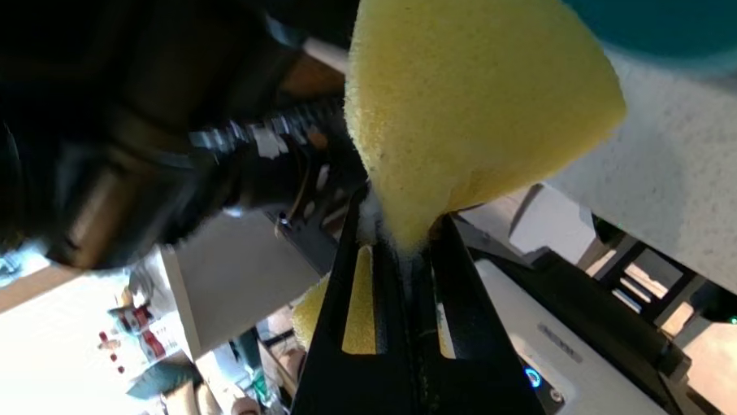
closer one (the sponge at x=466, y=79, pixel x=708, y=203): sponge at x=466, y=79
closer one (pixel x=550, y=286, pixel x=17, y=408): pixel x=550, y=286
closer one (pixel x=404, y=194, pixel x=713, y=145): pixel x=404, y=194
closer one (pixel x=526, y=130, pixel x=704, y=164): pixel x=526, y=130
